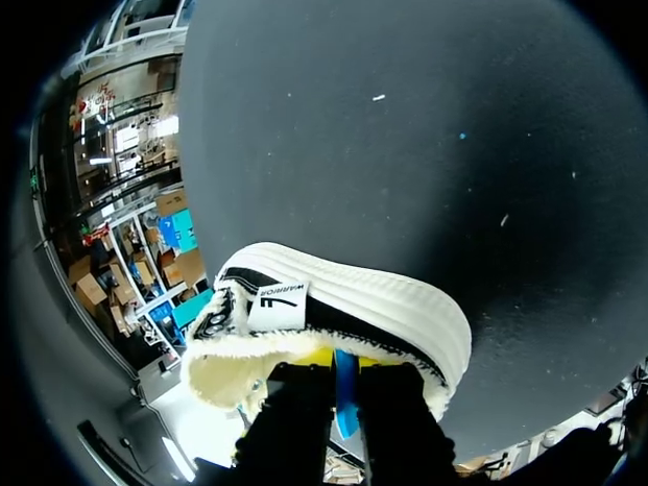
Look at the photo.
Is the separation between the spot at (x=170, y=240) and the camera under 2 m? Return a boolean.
true
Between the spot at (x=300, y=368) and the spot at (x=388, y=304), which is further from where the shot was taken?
spot at (x=388, y=304)
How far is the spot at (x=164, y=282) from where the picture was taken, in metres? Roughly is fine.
2.33
